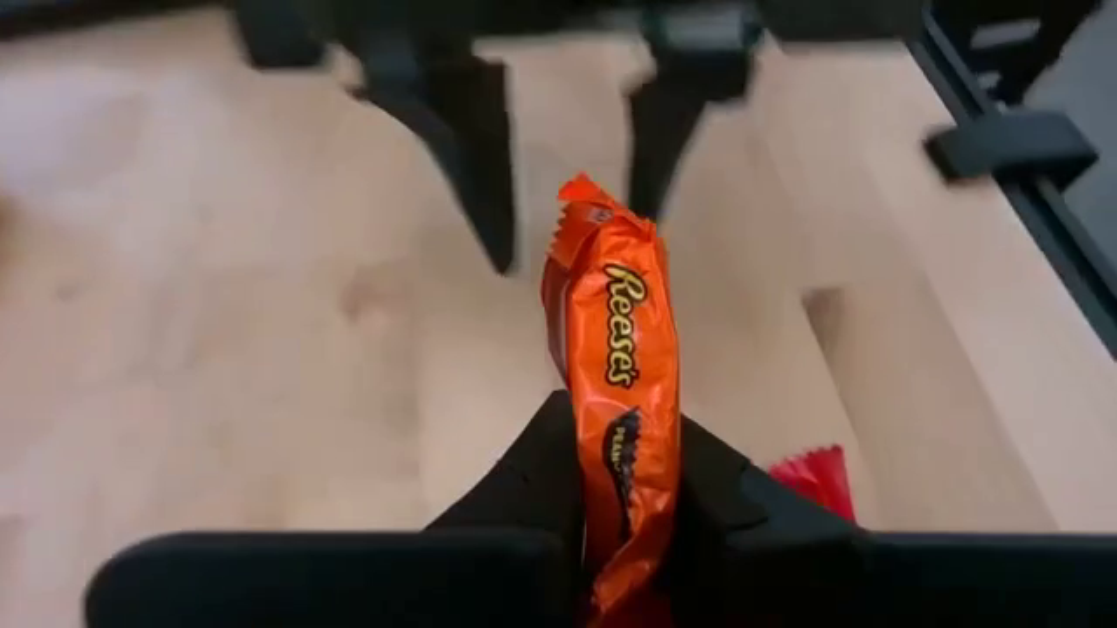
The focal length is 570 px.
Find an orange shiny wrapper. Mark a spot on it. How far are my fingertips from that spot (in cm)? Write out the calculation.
Where the fingertips would meet: at (615, 418), depth ≈ 11.0 cm
Orange shiny wrapper: at (606, 293), depth ≈ 8.3 cm
Forward = object depth - fingertip depth = 8.3 - 11.0 = -2.7 cm
Right of the fingertips ≈ -0.4 cm
Down from the fingertips ≈ -2.3 cm
Straight-line distance = sqrt(forward^2 + right^2 + down^2) = sqrt((-2.7)^2 + (-0.4)^2 + (-2.3)^2) = 3.6 cm
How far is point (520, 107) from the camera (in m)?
0.283
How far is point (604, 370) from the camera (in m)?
0.078
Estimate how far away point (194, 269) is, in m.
0.250
